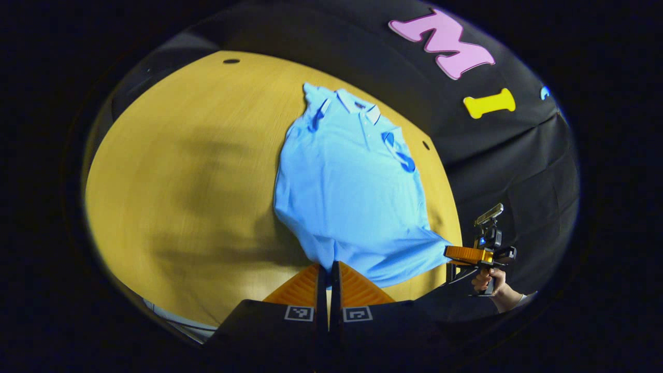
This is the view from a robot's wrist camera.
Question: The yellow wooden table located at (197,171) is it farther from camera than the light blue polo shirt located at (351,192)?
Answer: No

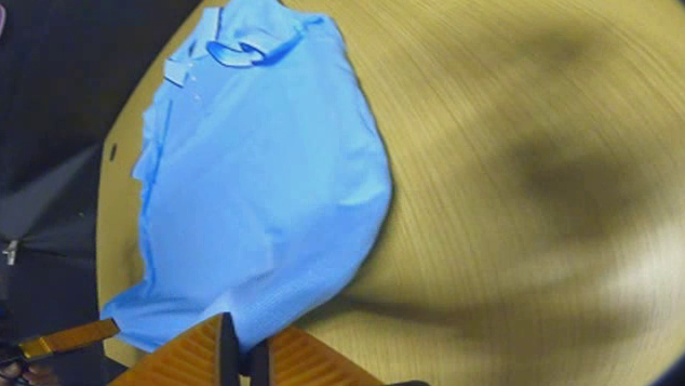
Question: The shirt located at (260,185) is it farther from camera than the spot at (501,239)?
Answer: Yes

